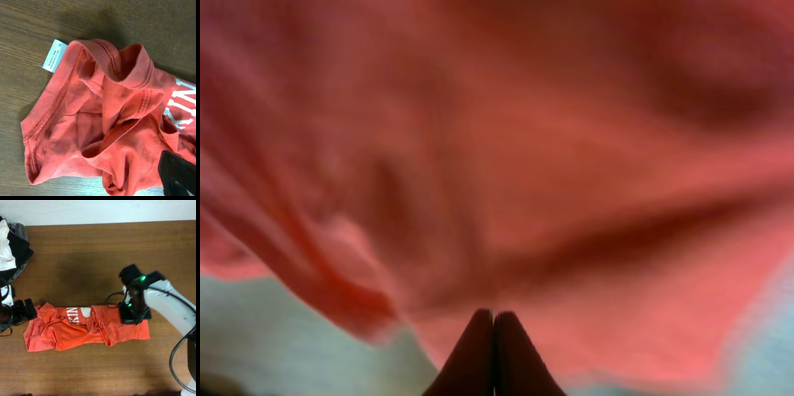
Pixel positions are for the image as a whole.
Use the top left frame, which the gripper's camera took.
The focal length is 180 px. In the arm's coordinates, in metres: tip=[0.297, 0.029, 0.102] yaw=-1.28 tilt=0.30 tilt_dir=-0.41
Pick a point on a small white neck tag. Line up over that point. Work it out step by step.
Small white neck tag: pixel (53, 55)
Where the gripper would land: (55, 106)
Error right in the picture ≈ -0.001 m
Error up in the picture ≈ 0.056 m
Picture right, in the arm's axes = (cos(yaw), sin(yaw)) = (cos(-1.28), sin(-1.28)) = (0.287, -0.958)
Picture up, in the arm's axes = (-sin(yaw), cos(yaw)) = (0.958, 0.287)
Move = error right × picture right + error up × picture up = -0.001 × (0.287, -0.958) + 0.056 × (0.958, 0.287) = (0.053, 0.017) m
Goal = tip + move = (0.297, 0.029) + (0.053, 0.017) = (0.350, 0.046) m
Distance to move = √(0.053² + 0.017²) = 0.056 m
Already lined up (within 0.02 m)? 0.056 ≥ 0.02, so no
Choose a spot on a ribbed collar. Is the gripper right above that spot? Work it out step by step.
Ribbed collar: pixel (117, 60)
Where the gripper would land: (55, 106)
Error right in the picture ≈ 0.055 m
Error up in the picture ≈ 0.052 m
Picture right, in the arm's axes = (cos(yaw), sin(yaw)) = (cos(-1.28), sin(-1.28)) = (0.287, -0.958)
Picture up, in the arm's axes = (-sin(yaw), cos(yaw)) = (0.958, 0.287)
Move = error right × picture right + error up × picture up = 0.055 × (0.287, -0.958) + 0.052 × (0.958, 0.287) = (0.066, -0.038) m
Goal = tip + move = (0.297, 0.029) + (0.066, -0.038) = (0.363, -0.009) m
Distance to move = √(0.066² + (-0.038)²) = 0.076 m
Lined up (within 0.02 m)? 0.076 ≥ 0.02, so no
